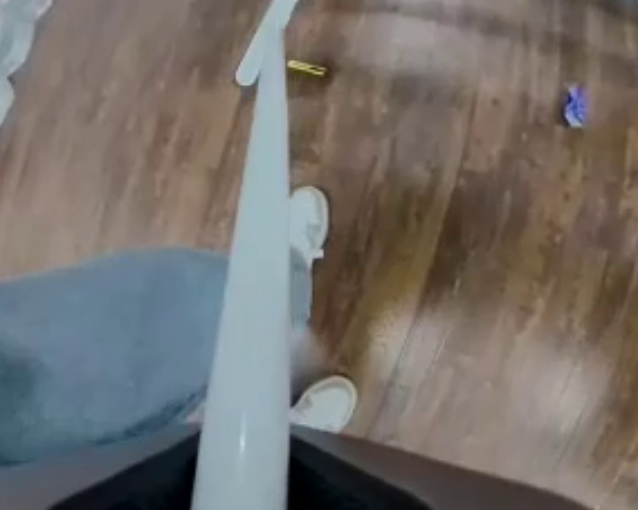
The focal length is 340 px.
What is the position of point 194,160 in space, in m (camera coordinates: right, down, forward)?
(-0.297, -0.232, 0.763)

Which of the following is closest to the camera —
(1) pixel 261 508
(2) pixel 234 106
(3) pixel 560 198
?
(1) pixel 261 508

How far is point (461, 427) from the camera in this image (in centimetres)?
62.9

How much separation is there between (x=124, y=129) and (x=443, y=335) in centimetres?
94.9

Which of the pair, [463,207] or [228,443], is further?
[463,207]

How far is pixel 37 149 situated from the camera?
90.3 centimetres

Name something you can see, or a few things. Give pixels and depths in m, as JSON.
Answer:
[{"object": "white broom handle", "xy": [243, 360], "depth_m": 0.096}]

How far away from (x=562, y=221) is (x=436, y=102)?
1.106ft

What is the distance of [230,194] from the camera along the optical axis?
0.742m

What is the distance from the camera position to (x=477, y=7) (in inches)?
25.31

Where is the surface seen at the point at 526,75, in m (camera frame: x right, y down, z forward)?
(0.442, -0.364, 0.623)

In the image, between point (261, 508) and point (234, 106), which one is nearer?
point (261, 508)

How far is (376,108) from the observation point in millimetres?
683

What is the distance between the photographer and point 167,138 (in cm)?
78.3

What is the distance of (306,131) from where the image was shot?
0.712 metres

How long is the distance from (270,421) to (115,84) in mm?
1099

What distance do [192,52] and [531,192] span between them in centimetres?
86.3

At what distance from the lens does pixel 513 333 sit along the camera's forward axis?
0.619 metres
